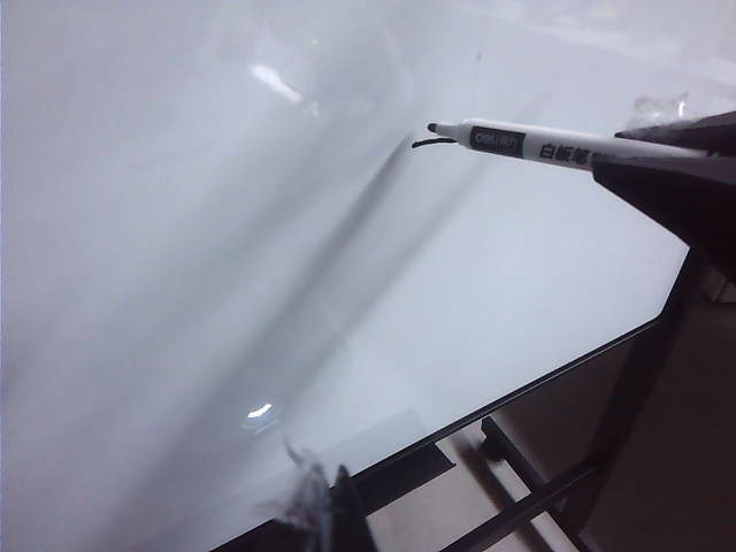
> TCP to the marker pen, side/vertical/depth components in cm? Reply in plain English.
Looks like 9.0cm to the right, 1.9cm up and 15.6cm forward.
